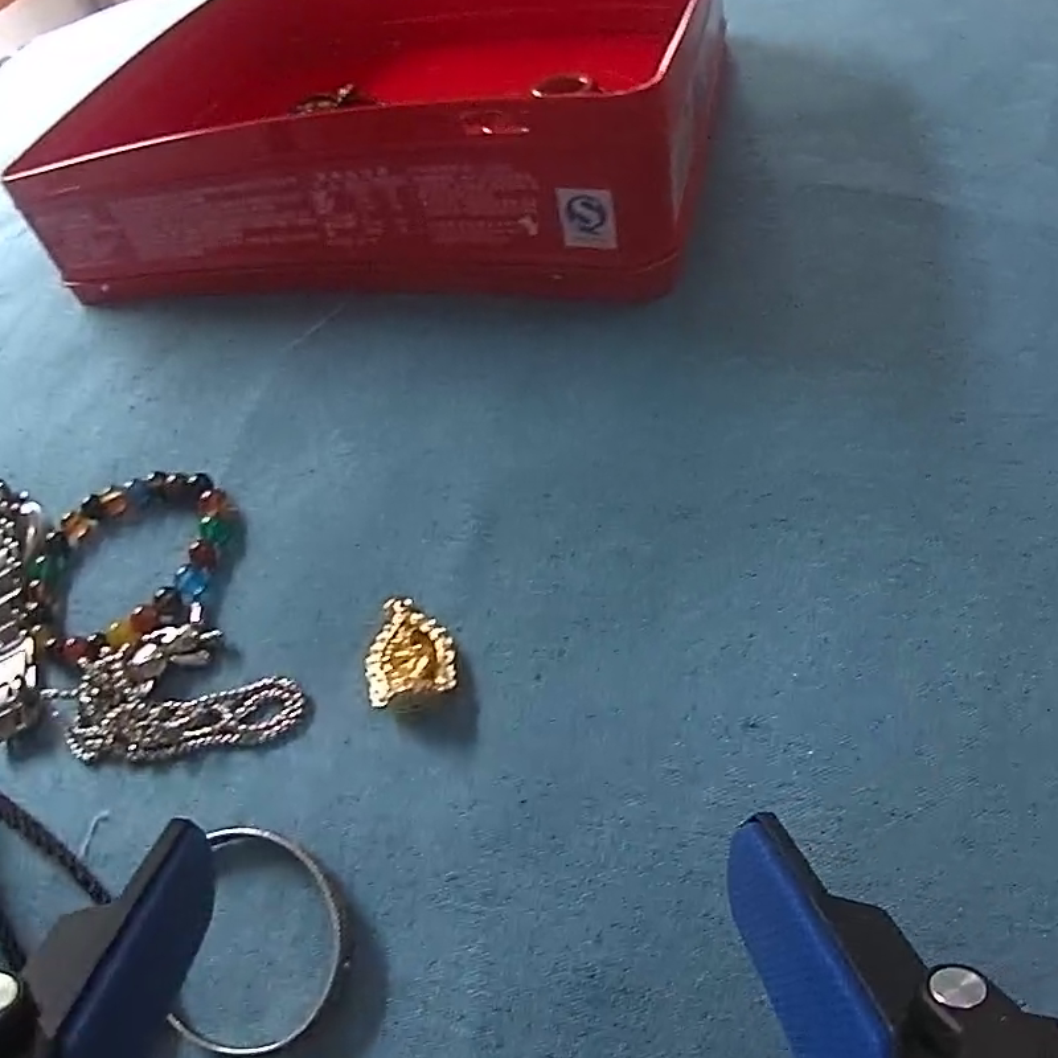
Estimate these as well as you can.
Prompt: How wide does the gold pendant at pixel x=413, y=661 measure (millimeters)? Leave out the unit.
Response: 21

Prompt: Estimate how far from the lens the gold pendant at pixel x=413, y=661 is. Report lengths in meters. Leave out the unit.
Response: 0.177

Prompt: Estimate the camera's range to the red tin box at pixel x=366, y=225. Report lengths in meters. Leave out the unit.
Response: 0.224

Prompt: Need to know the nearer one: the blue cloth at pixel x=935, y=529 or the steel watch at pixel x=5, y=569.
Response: blue cloth

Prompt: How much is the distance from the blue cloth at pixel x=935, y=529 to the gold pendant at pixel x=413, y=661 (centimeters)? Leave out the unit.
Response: 12.6

